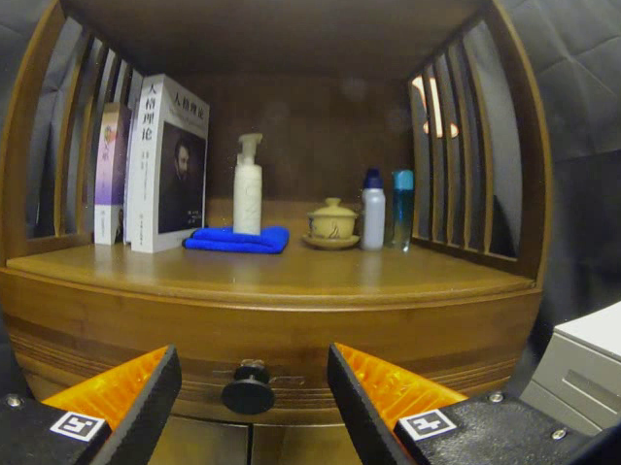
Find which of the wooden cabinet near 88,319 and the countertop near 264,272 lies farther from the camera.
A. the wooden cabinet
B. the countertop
B
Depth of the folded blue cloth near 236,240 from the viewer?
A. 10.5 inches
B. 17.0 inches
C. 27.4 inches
B
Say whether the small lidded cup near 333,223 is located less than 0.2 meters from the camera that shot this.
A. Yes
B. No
B
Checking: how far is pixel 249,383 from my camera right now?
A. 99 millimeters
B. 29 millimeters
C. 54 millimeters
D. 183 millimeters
D
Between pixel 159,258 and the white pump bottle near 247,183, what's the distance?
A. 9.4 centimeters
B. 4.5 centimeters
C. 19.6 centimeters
C
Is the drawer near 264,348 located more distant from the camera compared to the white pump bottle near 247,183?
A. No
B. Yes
A
